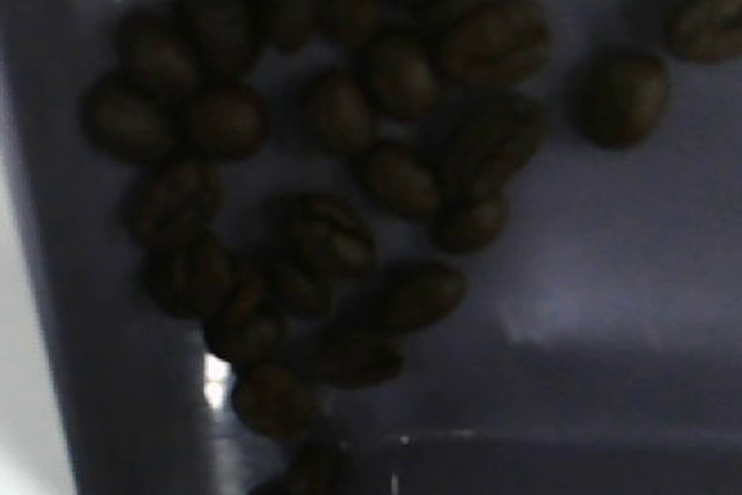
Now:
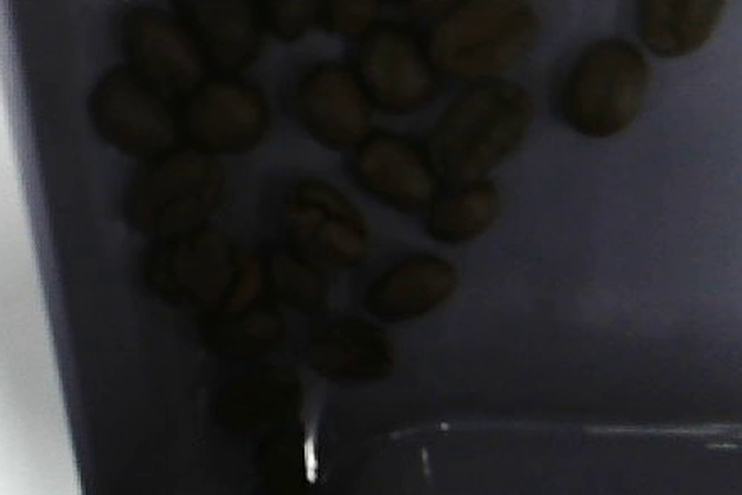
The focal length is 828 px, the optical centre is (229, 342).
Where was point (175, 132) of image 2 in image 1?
moved
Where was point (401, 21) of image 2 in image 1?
moved
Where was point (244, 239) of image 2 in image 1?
moved
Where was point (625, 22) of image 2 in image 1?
moved
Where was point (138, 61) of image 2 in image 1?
moved
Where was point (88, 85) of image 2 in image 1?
moved
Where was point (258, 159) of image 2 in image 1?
moved
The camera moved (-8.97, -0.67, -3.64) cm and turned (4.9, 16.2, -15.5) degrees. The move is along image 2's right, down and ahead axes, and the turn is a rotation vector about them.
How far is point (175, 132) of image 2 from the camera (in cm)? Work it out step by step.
In image 1: it moved, so can't triangulate
Depth by eye ≈ 10.2 cm
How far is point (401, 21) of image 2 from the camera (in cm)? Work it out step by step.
In image 1: it moved, so can't triangulate
Depth by eye ≈ 9.8 cm
